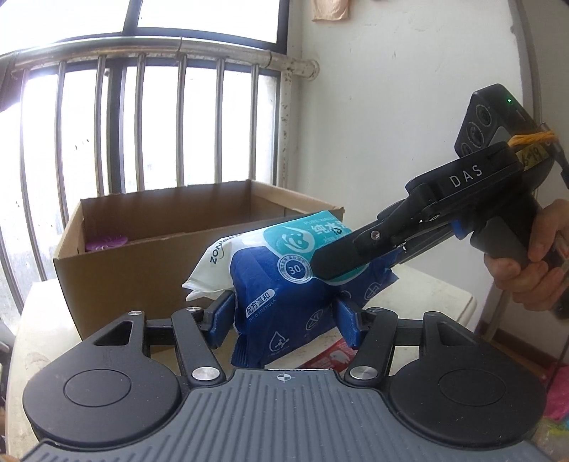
Relative to the camera, the spot at pixel (303, 89) sits at a depth of 758 mm.
Comparing the spot at pixel (225, 264) with the spot at pixel (269, 57), the nearer to the camera is the spot at pixel (225, 264).
From the viewpoint of this photo, the spot at pixel (276, 283) is 121 mm away.
